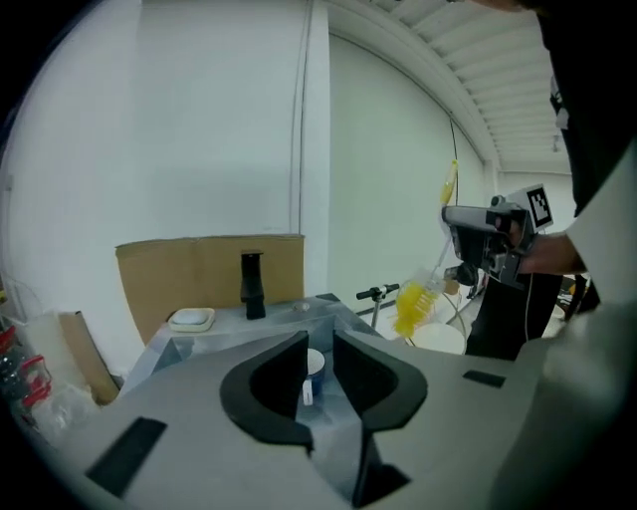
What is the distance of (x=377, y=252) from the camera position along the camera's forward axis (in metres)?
0.894

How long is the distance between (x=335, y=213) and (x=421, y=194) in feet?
2.617

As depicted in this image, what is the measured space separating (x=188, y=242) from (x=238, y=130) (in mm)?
361

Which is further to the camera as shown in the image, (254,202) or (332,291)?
(332,291)

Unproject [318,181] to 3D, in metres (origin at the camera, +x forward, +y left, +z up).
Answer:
(0.446, -0.002, 0.236)

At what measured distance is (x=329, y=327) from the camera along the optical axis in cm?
38.7

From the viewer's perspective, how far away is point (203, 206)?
0.358m

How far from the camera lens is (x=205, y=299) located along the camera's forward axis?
1.207 feet

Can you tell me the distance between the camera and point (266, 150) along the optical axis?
39.5 centimetres

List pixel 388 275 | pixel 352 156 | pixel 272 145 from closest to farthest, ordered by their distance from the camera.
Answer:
pixel 272 145
pixel 352 156
pixel 388 275

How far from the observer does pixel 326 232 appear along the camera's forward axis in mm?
488

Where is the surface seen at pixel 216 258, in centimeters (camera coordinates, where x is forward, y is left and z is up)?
(36.7, 27.7, -0.5)

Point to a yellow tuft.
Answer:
[413, 310]

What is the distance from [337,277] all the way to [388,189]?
620 mm

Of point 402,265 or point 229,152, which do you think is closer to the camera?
point 229,152

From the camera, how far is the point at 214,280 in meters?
0.372

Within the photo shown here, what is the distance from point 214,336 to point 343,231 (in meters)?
0.683

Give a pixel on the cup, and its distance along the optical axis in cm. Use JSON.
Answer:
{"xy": [314, 366], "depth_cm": 25.2}

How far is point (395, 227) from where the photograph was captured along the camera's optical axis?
920mm
